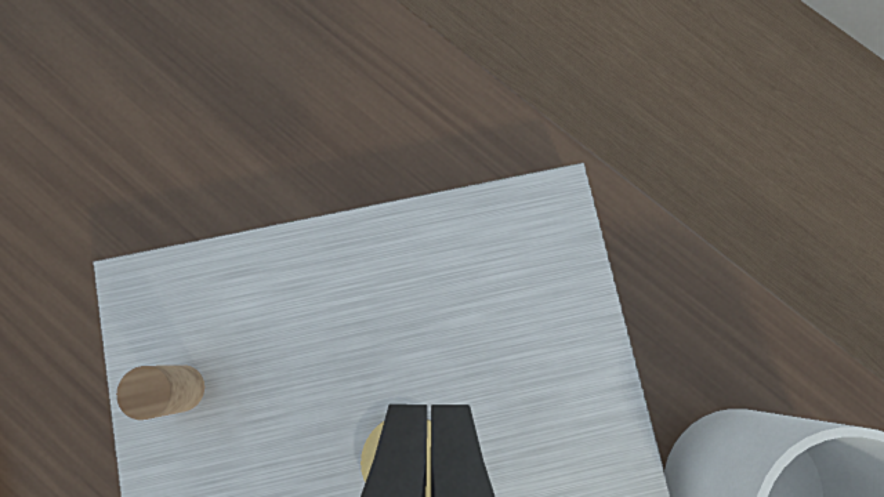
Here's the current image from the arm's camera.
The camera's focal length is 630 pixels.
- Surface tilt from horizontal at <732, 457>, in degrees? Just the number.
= 90
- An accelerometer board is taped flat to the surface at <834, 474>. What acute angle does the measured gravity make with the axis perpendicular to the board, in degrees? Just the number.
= 90
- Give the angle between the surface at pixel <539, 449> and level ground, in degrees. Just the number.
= 0
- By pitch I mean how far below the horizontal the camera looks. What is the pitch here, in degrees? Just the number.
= 80
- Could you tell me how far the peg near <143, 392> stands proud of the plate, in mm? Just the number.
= 34
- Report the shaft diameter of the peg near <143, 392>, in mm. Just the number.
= 18
